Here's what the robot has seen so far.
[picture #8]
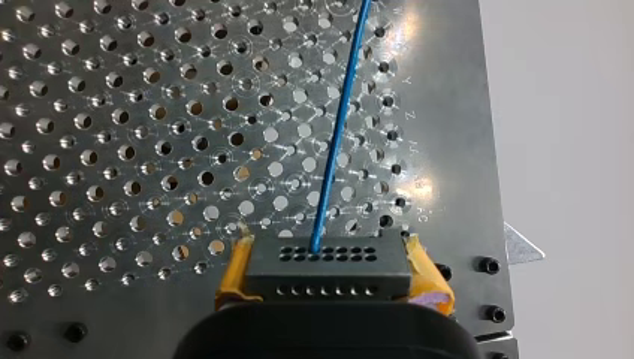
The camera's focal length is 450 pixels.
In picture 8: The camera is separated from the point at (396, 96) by 26.4 cm.
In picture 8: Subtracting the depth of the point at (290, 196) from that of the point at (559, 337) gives 4.2 cm.
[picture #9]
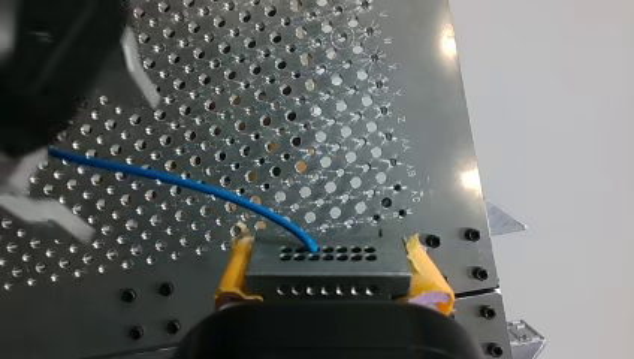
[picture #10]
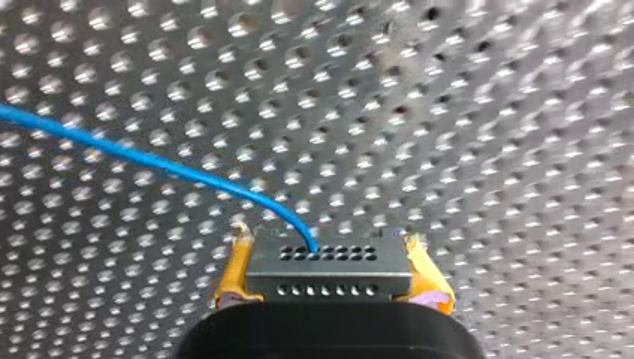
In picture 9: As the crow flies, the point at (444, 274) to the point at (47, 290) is 31.5 cm.
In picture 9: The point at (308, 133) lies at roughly 34.6 cm from the camera.
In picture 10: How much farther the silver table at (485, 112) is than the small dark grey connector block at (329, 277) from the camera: 10.5 cm.
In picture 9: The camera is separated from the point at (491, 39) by 34.7 cm.
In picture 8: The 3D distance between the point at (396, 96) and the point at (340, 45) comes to 4.4 cm.
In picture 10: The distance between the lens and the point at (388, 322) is 7.8 cm.
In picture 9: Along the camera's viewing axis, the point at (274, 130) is 34.7 cm out.
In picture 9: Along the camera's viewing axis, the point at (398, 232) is 34.7 cm out.
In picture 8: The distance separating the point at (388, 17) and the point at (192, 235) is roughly 16.9 cm.
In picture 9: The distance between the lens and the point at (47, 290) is 36.2 cm.
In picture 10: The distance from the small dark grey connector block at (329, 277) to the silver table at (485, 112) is 14.3 cm.
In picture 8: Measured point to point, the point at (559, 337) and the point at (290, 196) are 20.5 cm apart.
